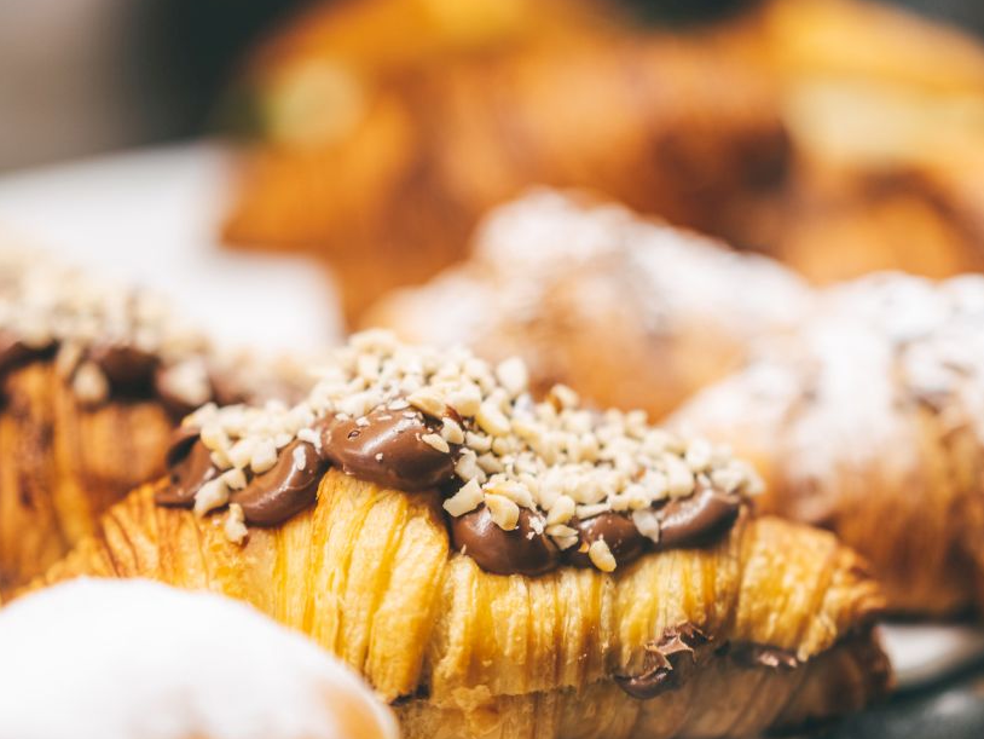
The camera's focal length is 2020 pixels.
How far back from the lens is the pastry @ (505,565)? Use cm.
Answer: About 32.1 centimetres.
